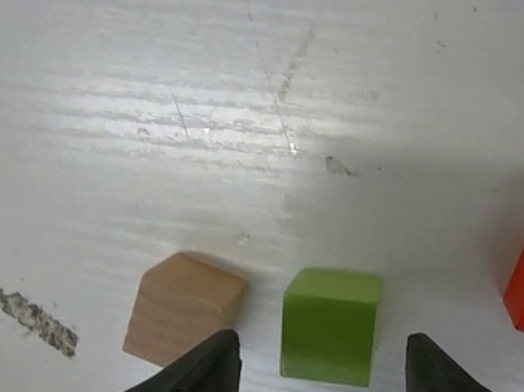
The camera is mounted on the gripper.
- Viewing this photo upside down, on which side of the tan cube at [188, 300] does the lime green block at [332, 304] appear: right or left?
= left
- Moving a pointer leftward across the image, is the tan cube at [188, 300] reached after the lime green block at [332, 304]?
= yes
